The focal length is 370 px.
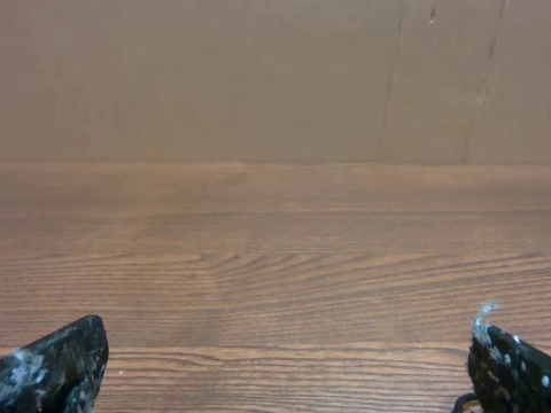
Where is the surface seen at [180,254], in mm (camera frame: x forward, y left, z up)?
(407, 101, -51)

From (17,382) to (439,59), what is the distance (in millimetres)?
614

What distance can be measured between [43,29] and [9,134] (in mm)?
184

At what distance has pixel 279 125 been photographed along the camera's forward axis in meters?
0.600

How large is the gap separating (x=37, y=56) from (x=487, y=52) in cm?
66.6

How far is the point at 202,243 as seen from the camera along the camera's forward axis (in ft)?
1.390

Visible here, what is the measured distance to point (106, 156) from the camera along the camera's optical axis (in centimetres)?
63.2

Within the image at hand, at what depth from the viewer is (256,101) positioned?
1.911 ft

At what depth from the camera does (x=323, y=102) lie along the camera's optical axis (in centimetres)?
58.1

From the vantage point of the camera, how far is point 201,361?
288 mm

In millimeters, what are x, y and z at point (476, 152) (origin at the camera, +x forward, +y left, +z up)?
(613, -342, 92)

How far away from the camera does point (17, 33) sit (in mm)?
546

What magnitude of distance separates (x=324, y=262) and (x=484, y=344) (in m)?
0.306

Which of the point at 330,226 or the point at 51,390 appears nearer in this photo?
the point at 51,390

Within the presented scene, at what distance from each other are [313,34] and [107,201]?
0.371 m

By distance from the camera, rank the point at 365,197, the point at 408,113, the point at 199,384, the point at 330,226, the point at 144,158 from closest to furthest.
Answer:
the point at 199,384 → the point at 330,226 → the point at 365,197 → the point at 408,113 → the point at 144,158

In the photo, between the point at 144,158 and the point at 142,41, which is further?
the point at 144,158

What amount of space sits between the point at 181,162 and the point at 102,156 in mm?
133

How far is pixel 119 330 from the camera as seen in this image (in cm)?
31.6

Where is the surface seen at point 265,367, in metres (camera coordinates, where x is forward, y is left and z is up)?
(0.283, 0.007, -0.122)

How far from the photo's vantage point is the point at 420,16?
1.703 ft

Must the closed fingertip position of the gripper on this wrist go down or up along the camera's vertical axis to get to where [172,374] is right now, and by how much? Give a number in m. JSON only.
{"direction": "down", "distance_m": 0.091}

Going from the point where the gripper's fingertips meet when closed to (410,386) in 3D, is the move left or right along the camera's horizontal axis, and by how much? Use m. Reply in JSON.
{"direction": "right", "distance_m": 0.094}

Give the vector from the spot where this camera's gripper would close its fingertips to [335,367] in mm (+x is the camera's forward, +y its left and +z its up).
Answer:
(186, -42, -89)

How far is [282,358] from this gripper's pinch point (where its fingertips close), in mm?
212

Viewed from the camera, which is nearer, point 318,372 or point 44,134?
point 318,372

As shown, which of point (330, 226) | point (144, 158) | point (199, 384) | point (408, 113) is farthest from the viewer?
point (144, 158)
